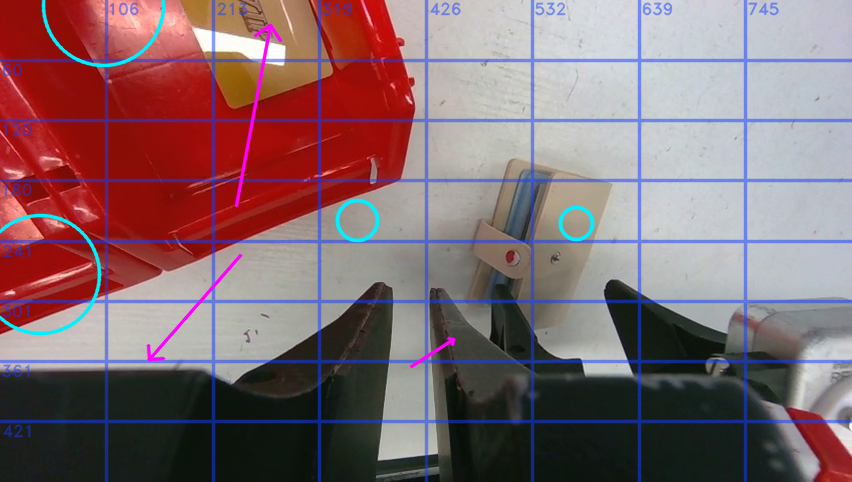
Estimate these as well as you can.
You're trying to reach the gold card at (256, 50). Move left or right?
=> Left
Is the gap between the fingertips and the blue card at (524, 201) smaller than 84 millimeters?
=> No
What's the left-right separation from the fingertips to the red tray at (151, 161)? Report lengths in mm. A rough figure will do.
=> 126 millimeters left
